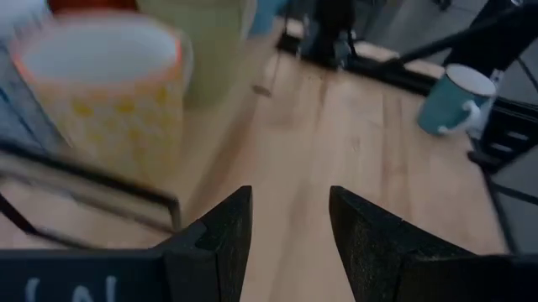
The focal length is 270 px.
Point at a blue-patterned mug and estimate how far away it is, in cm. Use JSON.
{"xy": [464, 89], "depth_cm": 48.5}
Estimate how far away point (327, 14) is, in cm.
59.9
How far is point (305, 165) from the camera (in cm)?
46.1
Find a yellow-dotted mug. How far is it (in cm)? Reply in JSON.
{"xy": [105, 67], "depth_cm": 19.0}
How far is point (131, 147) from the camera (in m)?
0.179
